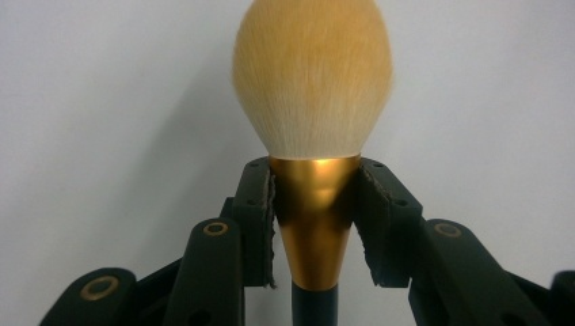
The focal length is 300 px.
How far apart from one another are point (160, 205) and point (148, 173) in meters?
0.018

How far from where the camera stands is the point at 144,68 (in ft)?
0.514

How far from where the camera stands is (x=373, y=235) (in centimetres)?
7.7

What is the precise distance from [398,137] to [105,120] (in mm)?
156

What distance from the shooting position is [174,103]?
155 mm

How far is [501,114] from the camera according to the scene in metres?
0.165

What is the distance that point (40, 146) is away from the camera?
0.149 meters

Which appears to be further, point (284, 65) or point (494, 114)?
point (494, 114)

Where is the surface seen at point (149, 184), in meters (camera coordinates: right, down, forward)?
(-0.070, 0.011, 0.150)

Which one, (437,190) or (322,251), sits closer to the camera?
(322,251)

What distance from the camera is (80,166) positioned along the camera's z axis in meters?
0.149

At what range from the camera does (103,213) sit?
147mm

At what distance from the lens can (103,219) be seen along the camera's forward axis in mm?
147

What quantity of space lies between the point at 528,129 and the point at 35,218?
0.266 m

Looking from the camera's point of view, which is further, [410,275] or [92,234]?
[92,234]

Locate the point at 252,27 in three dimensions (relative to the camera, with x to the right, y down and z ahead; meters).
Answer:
(-0.008, -0.032, 0.069)

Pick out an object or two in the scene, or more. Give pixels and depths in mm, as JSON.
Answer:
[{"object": "bristles", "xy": [312, 75], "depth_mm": 67}, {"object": "gold ferrule", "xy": [315, 219], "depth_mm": 82}]

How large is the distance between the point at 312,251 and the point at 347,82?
4.8 cm
